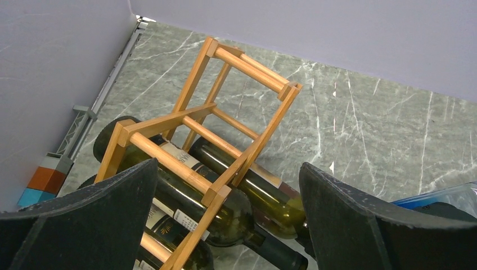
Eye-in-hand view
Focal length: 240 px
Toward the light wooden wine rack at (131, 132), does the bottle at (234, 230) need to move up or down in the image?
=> up
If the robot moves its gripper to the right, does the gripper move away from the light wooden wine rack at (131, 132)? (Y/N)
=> Y
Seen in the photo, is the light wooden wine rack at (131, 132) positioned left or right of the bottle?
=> left
